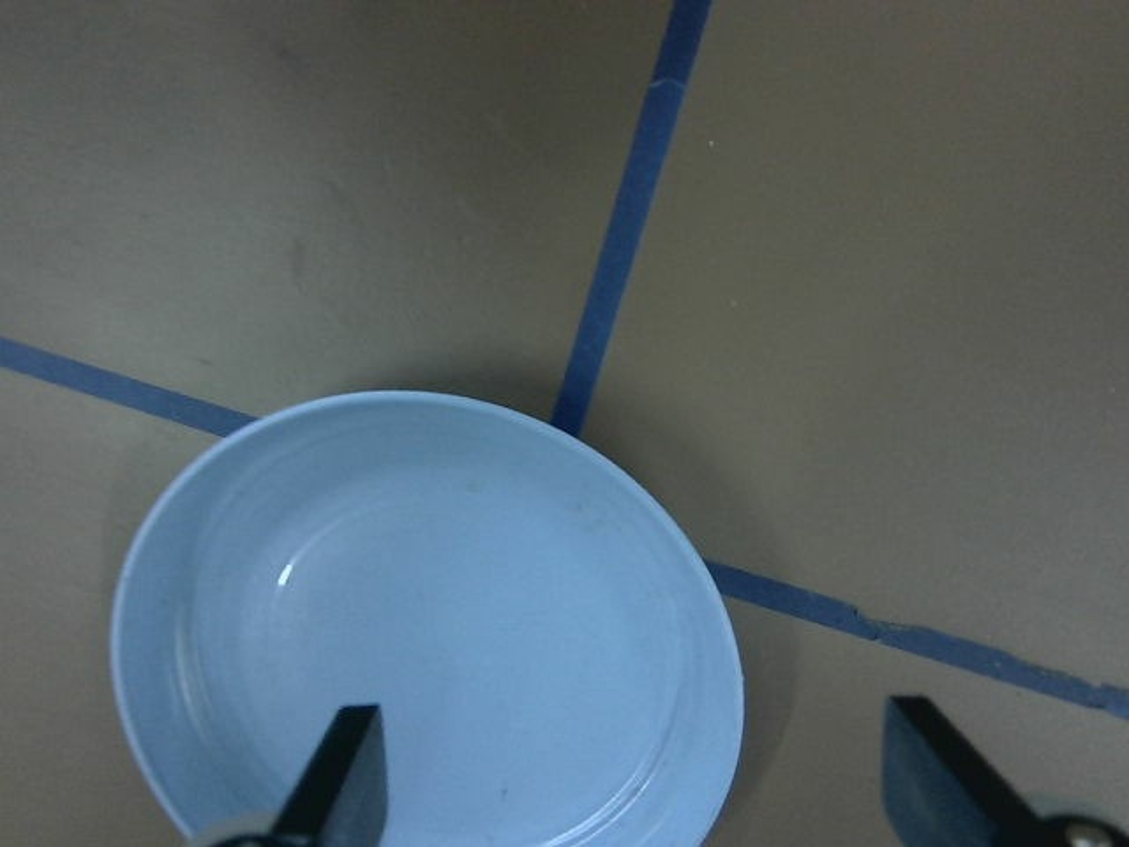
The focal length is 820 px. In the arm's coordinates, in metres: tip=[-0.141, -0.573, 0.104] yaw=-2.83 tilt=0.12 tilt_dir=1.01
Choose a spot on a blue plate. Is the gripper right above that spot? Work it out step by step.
Blue plate: at (429, 556)
Going straight down, the gripper lands at: (635, 562)
Error right in the image ≈ -0.066 m
Error up in the image ≈ -0.003 m
Image right, in the arm's axes = (cos(yaw), sin(yaw)) = (cos(-2.83), sin(-2.83)) = (-0.952, -0.307)
Image up, in the arm's axes = (-sin(yaw), cos(yaw)) = (0.307, -0.952)
Move = error right × image right + error up × image up = -0.066 × (-0.952, -0.307) + (-0.003) × (0.307, -0.952) = (0.062, 0.023) m
Target = tip + move = (-0.141, -0.573) + (0.062, 0.023) = (-0.079, -0.550) m
Distance to move = √(0.062² + 0.023²) = 0.066 m
Lined up (within 0.02 m)? 0.066 ≥ 0.02, so no
